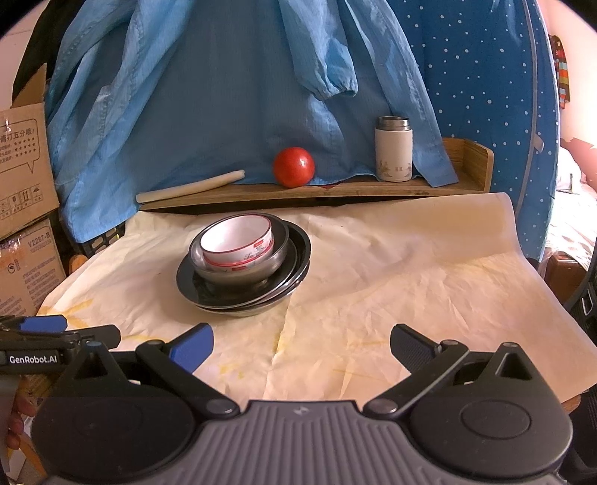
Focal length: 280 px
**Question:** Of the tabletop seen at (429, 269) and the light blue garment seen at (224, 93), which sits deeper in the scene?
**Answer:** Of the tabletop seen at (429, 269) and the light blue garment seen at (224, 93), the more remote from the camera is the light blue garment.

**Question:** Would you mind estimating how wide the red tomato seen at (294, 166) is in m?
**Answer:** The red tomato seen at (294, 166) is roughly 0.068 meters across.

**Question:** The low wooden shelf seen at (336, 190) is how far from the camera in m?
**Answer:** The scene depth at the low wooden shelf seen at (336, 190) is 0.422 meters.

**Question:** Please determine how far apart the red tomato seen at (294, 166) and the darker blue fabric panel seen at (485, 75) are. I need it in m.
**Answer:** The vector from the red tomato seen at (294, 166) to the darker blue fabric panel seen at (485, 75) has a length of 0.394 meters.

